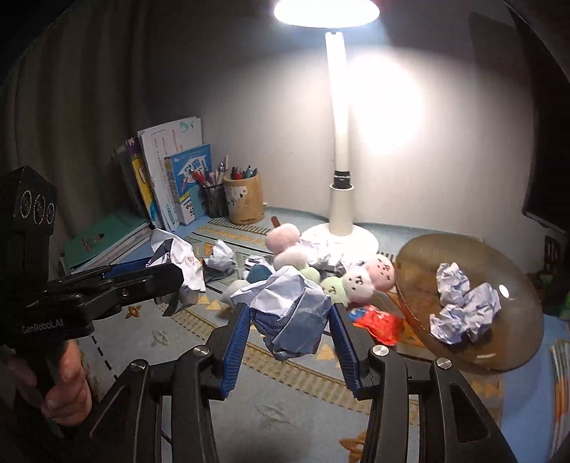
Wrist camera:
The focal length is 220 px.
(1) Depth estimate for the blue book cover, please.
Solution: ~547 millimetres
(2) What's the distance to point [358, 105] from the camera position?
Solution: ~349 millimetres
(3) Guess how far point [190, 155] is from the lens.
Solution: ~520 millimetres
